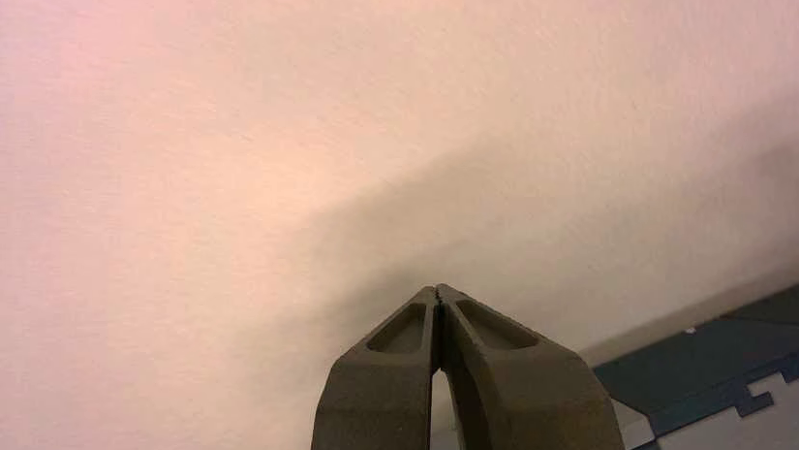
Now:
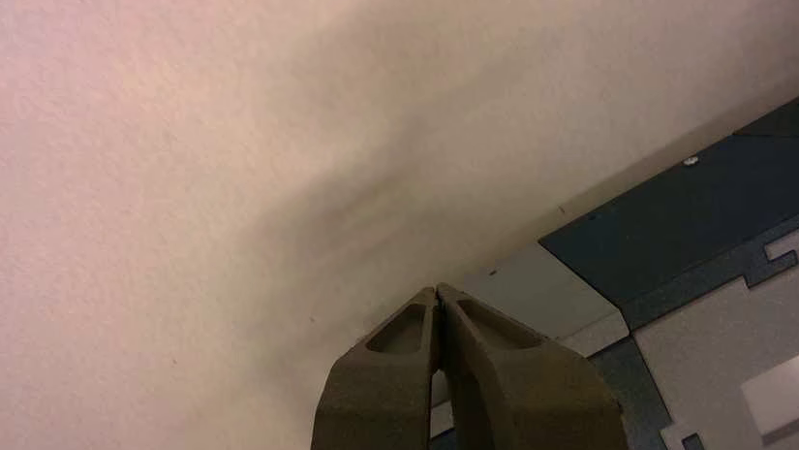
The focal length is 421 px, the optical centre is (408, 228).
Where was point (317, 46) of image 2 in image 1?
hidden
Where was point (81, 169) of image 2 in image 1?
[280, 372]
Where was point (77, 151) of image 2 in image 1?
[282, 359]
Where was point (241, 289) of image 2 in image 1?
out of view
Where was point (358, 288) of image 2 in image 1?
out of view
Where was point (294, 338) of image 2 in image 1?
out of view
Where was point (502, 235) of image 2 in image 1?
out of view
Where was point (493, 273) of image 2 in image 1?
out of view
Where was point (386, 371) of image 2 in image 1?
on the gripper
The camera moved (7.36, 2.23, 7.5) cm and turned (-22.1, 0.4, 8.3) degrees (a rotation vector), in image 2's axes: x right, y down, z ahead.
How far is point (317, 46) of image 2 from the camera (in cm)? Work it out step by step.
In image 1: hidden, so can't triangulate
Depth ≈ 17.4 cm
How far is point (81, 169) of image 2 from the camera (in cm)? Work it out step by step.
In image 1: (280, 372)
Lens distortion: small
With the camera's turn undone = (280, 372) rotated by (22.1, -0.4, -8.3) degrees = (294, 221)
Shift in x = 294 - 81 = 213 px
Pixels from centre = 294 - 408 = -114 px
Depth = (focal length × move right - pixels from centre × move ahead) / shift = (421 × 7.36 - (-114) × 7.5) / 213 = (3098.56 - (-855)) / 213 = 3953.56 / 213 = 18.6 cm
